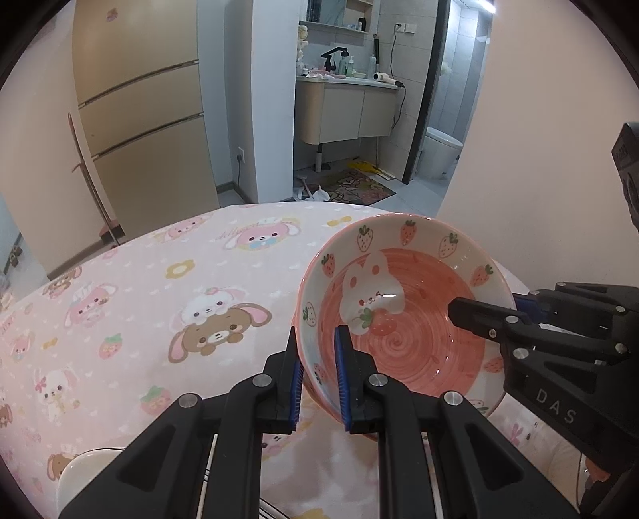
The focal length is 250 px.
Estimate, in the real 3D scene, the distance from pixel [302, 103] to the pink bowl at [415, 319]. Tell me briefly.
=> That's roughly 1402 mm.
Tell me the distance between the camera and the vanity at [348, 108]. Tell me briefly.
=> It's roughly 1250 mm from the lens.
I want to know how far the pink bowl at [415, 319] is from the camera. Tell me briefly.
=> That's 157 mm.
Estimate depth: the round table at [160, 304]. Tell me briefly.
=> Approximately 208 mm.
